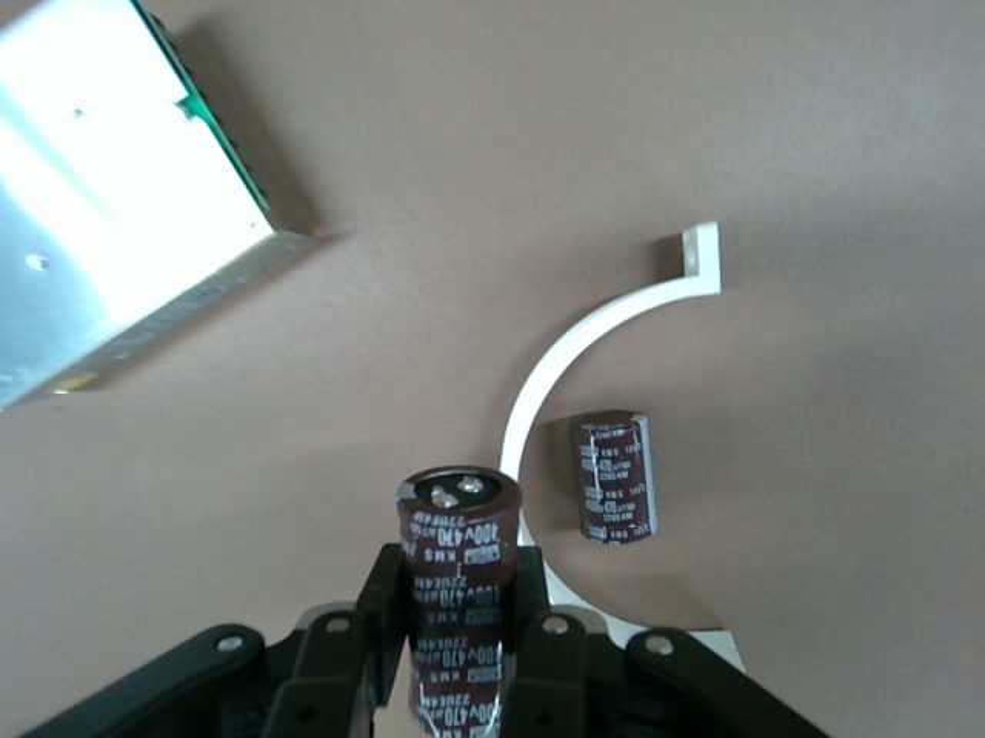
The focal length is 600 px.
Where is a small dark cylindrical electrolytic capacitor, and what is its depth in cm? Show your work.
Location: (610, 438)
Edge pixels: (608, 411), (621, 544)
Span in the image = √((621 − 608)² + (544 − 411)²) = 134 px
True span ≈ 5.1 cm
Distance from the camera = focal length × true span / span in the image = 600 × 5.1 / 134 = 22.8 cm
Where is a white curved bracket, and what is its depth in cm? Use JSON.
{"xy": [702, 275], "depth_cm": 21.3}
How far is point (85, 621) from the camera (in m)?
0.276
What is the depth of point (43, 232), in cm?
20.6
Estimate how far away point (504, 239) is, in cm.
23.7
